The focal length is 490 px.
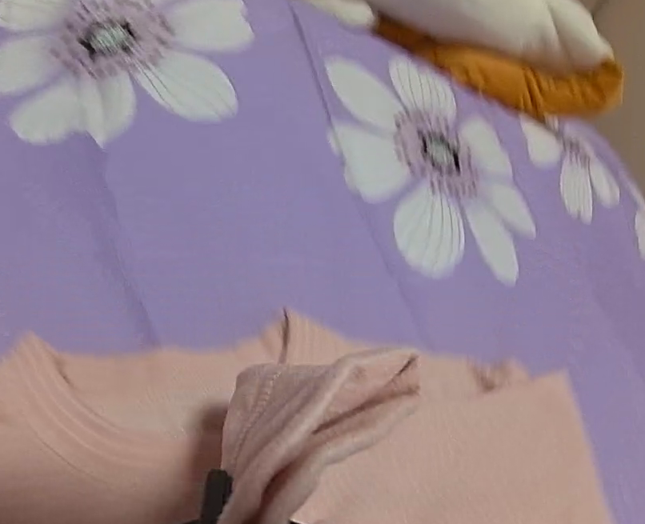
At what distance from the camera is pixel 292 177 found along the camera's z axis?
1.093 feet

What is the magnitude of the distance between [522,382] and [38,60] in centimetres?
41.4

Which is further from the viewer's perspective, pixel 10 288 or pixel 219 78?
pixel 219 78

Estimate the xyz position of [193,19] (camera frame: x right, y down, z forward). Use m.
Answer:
(-0.102, -0.217, 0.384)

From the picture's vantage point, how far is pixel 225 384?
7.84 inches

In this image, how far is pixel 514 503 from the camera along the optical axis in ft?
0.71

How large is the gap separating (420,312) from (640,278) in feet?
1.61

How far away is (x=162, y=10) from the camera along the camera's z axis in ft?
1.23

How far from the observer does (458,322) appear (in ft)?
1.04

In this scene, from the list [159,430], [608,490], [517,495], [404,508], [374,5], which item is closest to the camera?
[159,430]

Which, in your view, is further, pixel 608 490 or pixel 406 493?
pixel 608 490

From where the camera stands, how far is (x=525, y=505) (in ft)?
0.72

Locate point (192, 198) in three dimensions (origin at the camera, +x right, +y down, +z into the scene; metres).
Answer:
(-0.075, -0.039, 0.281)

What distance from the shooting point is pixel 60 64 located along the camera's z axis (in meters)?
0.32

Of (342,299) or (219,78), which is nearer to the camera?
(342,299)

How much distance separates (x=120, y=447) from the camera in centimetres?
15.8

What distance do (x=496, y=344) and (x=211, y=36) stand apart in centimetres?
33.0

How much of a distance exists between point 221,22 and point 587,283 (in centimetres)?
43.0

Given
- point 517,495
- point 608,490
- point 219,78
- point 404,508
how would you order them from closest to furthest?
point 404,508, point 517,495, point 608,490, point 219,78

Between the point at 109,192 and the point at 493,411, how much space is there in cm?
24.7

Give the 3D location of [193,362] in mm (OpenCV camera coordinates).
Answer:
(-54, 42, 199)

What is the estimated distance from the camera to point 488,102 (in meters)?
0.56

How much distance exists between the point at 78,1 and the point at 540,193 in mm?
496
